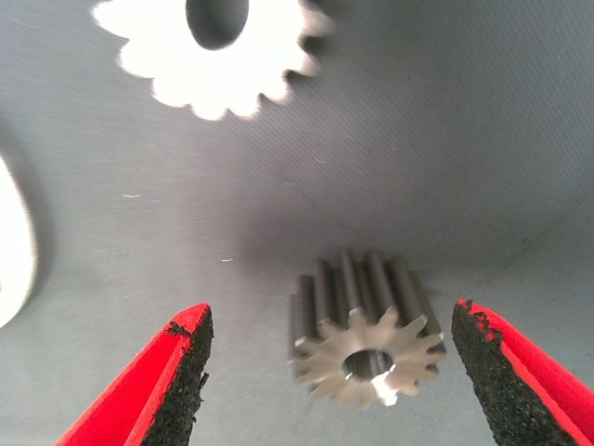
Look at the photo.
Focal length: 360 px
camera to the smaller gear @ (366, 325) distance pls
[A] 5.7 cm
[B] 1.8 cm
[C] 10.1 cm
[D] 3.3 cm
Answer:
[C] 10.1 cm
What's the distance to the spot at pixel (27, 414) from the camera position?
[A] 17.5 cm
[B] 8.5 cm
Answer:
[A] 17.5 cm
Which is nearer in depth, the spot at pixel (513, 48) or the spot at pixel (140, 388)?
[A] the spot at pixel (513, 48)
[B] the spot at pixel (140, 388)
Answer:
[B] the spot at pixel (140, 388)
